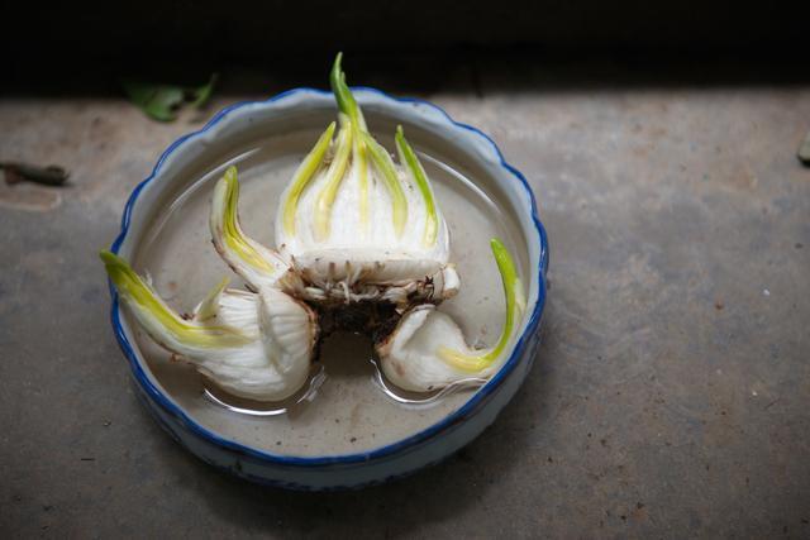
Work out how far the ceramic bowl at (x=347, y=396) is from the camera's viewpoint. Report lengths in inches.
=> Its depth is about 23.9 inches.
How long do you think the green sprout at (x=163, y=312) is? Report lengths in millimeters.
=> Approximately 77 millimeters.
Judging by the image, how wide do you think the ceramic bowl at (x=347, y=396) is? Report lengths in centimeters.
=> I'd put it at 21.7 centimeters.
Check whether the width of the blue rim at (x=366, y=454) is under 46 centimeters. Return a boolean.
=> True
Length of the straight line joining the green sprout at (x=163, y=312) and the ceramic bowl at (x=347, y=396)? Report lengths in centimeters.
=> The distance is about 9.6 centimeters.
